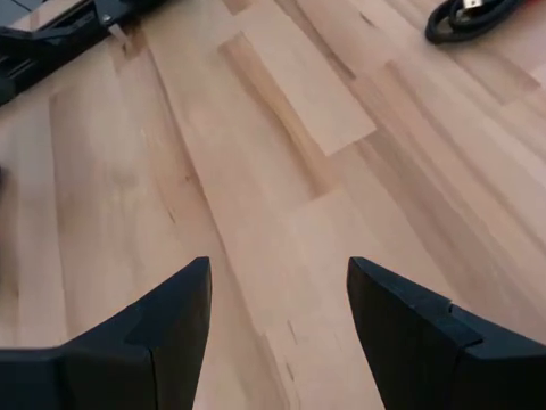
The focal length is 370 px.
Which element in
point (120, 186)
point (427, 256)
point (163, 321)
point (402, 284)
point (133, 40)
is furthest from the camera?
point (133, 40)

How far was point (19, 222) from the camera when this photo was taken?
33.6cm

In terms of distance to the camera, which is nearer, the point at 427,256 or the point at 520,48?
the point at 427,256

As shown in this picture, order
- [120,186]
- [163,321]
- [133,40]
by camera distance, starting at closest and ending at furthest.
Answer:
[163,321]
[120,186]
[133,40]

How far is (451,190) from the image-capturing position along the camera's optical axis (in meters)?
0.23

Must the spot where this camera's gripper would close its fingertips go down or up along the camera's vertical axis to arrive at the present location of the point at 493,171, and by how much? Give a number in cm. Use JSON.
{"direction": "up", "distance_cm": 3.9}

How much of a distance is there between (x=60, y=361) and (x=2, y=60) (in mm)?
564

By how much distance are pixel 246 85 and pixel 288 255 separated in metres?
0.16

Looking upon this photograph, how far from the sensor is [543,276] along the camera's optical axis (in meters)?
0.20

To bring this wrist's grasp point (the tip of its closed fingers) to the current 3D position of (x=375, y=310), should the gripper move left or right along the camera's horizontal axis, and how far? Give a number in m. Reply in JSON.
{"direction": "right", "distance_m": 0.021}

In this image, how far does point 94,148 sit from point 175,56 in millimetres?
125

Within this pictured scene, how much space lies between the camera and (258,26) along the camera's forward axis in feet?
1.16

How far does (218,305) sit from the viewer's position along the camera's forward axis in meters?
0.24

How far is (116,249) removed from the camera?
0.940 ft

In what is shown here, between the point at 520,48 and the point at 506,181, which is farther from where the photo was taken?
the point at 520,48

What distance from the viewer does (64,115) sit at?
0.39m

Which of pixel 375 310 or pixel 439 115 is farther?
pixel 439 115

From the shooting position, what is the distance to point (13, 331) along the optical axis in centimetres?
28.1

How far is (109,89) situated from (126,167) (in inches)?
4.63

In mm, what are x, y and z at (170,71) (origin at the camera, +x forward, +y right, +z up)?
(367, -104, 135)

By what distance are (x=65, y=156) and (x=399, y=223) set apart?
0.32m

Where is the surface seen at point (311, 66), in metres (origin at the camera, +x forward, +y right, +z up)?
(0.311, 0.031, 0.115)

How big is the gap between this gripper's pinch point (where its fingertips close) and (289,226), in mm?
142

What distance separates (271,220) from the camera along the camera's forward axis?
10.12 inches

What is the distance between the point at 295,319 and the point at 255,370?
0.04 metres

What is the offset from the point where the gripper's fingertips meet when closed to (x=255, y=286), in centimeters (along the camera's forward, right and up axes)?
(12.9, -1.6, -3.3)

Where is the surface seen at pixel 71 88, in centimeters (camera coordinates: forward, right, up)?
(41.0, -23.2, 13.4)
